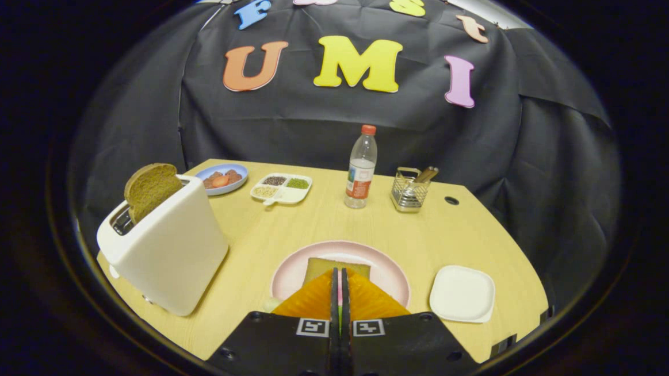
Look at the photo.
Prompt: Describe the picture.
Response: A robot gripper reaches toward a slice of bread on a pink plate, on a table with a toaster, a bottle and dishes of food, in front of a black cloth with colourful letters.

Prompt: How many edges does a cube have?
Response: Twelve edges

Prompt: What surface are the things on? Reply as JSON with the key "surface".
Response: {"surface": "light wooden table"}

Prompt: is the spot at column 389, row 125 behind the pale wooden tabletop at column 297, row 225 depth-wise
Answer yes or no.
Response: yes

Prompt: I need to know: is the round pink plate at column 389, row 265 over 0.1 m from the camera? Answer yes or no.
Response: yes

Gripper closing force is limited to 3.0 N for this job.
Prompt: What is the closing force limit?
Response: 3.0 N

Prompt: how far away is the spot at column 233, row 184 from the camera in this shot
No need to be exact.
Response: From where the picture was taken, the spot at column 233, row 184 is about 0.46 m away.

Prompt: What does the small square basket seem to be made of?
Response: Metal wire

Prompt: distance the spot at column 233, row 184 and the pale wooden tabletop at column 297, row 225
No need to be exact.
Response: The segment joining the spot at column 233, row 184 and the pale wooden tabletop at column 297, row 225 has a length of 0.24 m.

